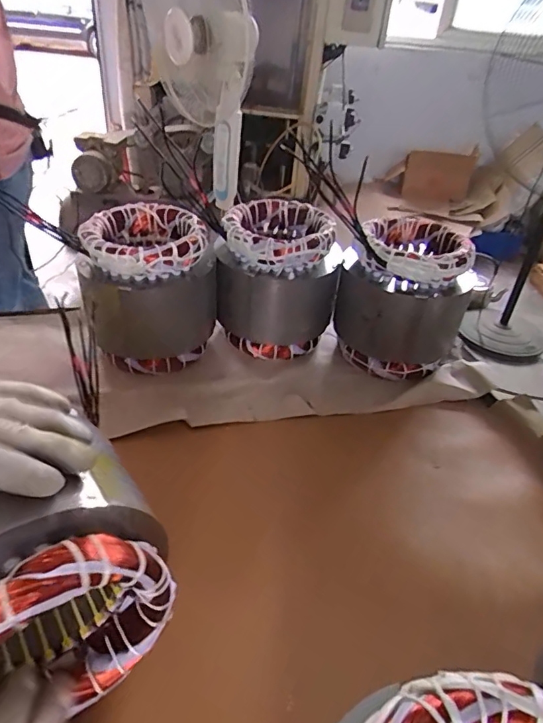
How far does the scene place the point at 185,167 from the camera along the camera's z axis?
8.059 ft

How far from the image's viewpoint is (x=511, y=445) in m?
0.52

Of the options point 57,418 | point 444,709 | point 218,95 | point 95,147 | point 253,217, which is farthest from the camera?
point 95,147

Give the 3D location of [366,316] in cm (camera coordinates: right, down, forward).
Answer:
(10.8, -5.2, 56.0)

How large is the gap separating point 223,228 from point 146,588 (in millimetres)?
406

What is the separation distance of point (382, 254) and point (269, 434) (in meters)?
0.22

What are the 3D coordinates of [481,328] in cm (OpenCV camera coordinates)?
(106.3, -16.5, 250.1)

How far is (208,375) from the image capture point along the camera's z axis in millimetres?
600

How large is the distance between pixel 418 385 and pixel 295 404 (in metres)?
0.16

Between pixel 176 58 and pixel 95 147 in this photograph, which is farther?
pixel 95 147

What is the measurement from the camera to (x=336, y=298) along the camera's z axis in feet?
1.94

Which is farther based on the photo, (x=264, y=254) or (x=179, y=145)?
(x=179, y=145)

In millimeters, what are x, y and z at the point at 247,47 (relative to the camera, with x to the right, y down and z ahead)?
(-61, -806, 1263)

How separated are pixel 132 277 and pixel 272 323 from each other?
6.75 inches

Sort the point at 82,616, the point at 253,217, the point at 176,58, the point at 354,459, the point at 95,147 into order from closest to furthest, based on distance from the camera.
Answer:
the point at 82,616, the point at 354,459, the point at 253,217, the point at 176,58, the point at 95,147

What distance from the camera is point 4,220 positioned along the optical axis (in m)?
1.22

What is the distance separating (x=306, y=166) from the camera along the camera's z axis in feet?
8.04

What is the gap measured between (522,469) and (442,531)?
117mm

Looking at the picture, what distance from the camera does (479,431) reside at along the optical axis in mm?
543

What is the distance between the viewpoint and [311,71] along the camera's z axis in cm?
229.1

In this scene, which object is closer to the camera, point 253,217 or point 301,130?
point 253,217

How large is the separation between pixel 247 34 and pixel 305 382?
42.41 inches

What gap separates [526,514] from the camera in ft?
1.46
